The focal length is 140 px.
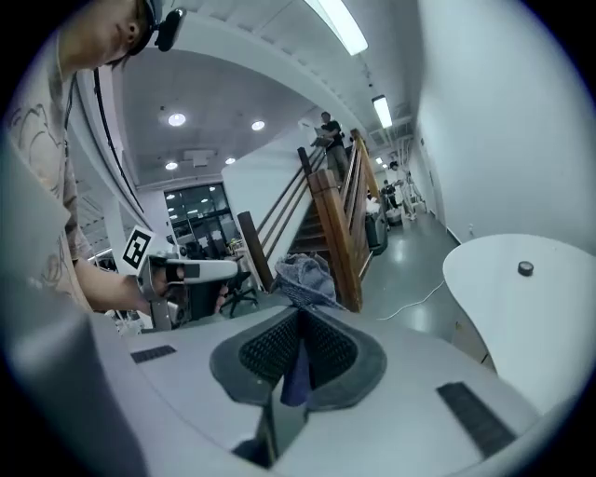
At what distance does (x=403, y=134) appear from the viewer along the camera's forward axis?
8.534 ft

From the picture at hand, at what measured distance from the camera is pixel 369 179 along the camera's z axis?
7.943 ft

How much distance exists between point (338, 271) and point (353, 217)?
70.5 centimetres

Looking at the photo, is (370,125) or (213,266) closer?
(213,266)

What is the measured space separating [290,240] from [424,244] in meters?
2.233

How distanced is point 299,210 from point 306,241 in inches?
30.72

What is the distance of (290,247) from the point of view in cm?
244.3

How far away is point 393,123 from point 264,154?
2.659 m

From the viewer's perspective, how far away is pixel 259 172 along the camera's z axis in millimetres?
2179

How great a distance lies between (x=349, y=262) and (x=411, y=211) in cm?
335.2

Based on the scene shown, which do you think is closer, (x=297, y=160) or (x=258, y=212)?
(x=258, y=212)

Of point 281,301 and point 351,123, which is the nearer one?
point 281,301

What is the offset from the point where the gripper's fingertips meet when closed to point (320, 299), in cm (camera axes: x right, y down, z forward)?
(2.1, -0.4, 0.1)

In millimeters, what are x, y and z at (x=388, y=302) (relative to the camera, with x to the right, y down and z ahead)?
(803, 602, 1141)

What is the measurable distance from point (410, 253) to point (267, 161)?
2.778m

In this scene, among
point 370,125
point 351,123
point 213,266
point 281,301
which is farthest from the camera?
point 370,125

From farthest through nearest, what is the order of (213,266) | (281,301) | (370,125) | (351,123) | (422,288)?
(370,125)
(351,123)
(281,301)
(422,288)
(213,266)

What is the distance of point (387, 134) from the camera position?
2639 mm

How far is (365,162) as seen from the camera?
234.8 centimetres

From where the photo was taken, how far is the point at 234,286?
5.634 ft

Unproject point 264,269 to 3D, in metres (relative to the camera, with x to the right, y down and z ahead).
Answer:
(-0.589, 0.473, 2.048)

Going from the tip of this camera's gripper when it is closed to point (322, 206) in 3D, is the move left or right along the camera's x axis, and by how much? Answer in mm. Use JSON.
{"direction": "right", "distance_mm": 156}

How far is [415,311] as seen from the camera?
0.904 m

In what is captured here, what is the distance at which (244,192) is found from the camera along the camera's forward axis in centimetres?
197.2

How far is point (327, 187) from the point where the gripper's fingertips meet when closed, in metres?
0.995

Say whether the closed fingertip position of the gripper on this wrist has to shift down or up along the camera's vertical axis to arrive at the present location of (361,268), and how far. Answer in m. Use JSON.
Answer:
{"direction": "down", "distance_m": 0.333}

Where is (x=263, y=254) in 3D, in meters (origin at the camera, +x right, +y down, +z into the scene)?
(-0.601, 0.248, 2.057)
